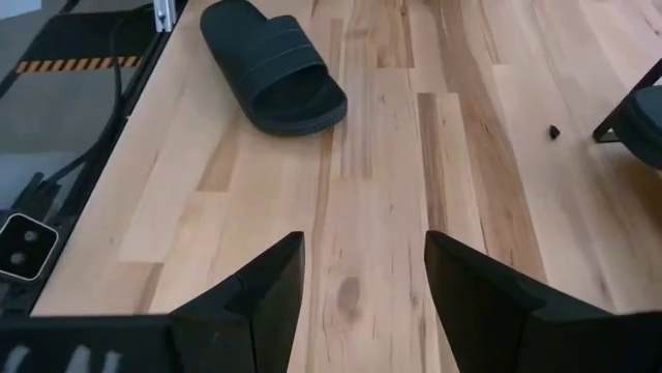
> Is the point at [395, 108] at a shallower depth than the point at [617, 221]? Answer yes or no.
no
> Can you see the loose black slide? Answer yes or no.
yes
> Tell me which of the point at [606, 227] and the point at [481, 310] is more distant from the lens.
the point at [606, 227]
